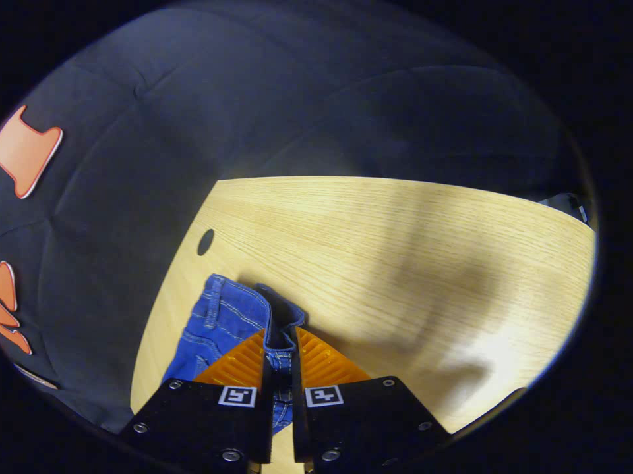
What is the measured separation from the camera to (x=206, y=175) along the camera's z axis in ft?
1.608

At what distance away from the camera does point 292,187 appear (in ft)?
0.870

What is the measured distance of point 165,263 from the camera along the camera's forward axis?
44.4 centimetres

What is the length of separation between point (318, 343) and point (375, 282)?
0.062m

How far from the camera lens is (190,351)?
0.179 meters

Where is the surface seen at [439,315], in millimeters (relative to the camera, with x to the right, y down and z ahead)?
(79, 52, 107)

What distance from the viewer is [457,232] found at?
122 millimetres

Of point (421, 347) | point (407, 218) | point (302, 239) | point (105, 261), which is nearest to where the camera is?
point (421, 347)

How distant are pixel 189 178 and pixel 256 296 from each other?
0.459 m

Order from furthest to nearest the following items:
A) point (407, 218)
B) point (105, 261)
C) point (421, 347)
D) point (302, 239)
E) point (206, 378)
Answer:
point (105, 261) → point (302, 239) → point (407, 218) → point (421, 347) → point (206, 378)

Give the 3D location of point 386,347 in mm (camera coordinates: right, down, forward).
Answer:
(49, 80, 116)

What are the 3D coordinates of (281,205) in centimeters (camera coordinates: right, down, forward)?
(-4.4, -4.6, 26.3)

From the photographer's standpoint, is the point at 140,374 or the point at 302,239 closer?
the point at 302,239

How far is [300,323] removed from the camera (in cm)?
14.8

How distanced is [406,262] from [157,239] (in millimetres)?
535

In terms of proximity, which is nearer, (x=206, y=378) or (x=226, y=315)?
(x=206, y=378)

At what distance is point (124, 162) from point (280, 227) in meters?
0.446

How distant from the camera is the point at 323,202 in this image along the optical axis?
0.214 m

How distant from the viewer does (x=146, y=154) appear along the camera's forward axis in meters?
0.349

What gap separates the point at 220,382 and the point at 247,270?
0.620ft

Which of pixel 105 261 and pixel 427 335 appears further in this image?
pixel 105 261

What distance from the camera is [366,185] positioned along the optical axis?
0.187m

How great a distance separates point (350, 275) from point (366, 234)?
0.039 metres
